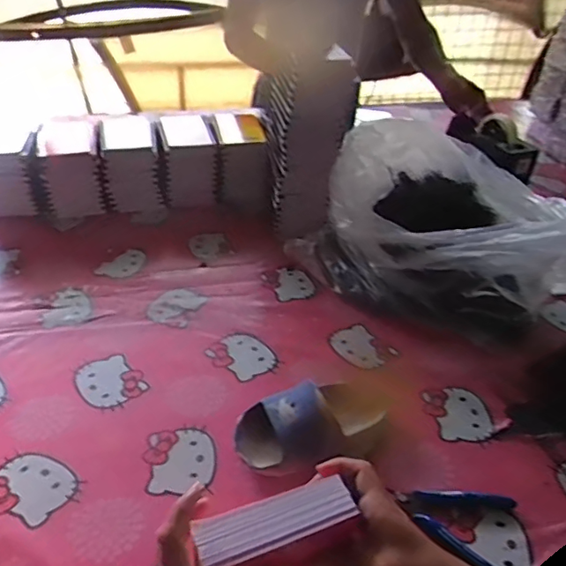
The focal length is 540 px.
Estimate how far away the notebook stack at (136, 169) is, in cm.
96.5
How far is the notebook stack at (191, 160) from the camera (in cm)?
99.2
